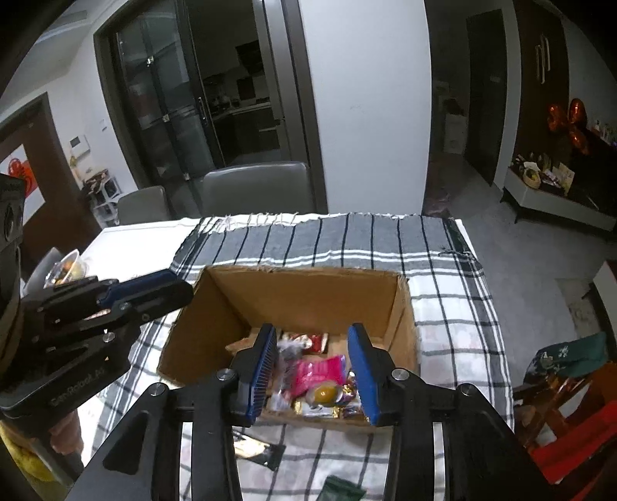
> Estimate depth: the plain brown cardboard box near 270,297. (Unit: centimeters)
about 29.2 centimeters
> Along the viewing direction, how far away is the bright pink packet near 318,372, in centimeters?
about 28.4 centimeters
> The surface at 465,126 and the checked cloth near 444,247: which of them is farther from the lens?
the surface at 465,126
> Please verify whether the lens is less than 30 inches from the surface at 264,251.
yes
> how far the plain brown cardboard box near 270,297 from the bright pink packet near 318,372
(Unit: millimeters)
about 115 millimeters
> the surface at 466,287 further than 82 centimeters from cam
no
